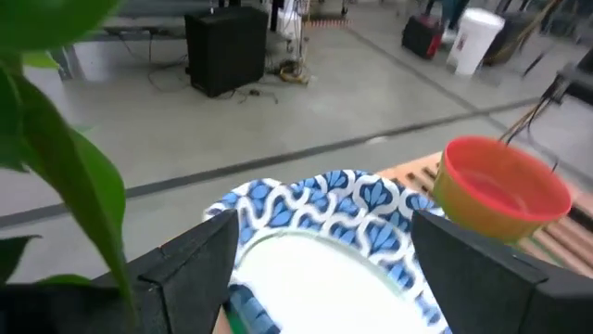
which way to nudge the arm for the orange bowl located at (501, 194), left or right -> right
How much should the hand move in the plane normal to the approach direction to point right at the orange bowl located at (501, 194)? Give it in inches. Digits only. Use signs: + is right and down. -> [8.5, 3.3]
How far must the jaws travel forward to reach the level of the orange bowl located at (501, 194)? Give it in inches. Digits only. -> 8.2
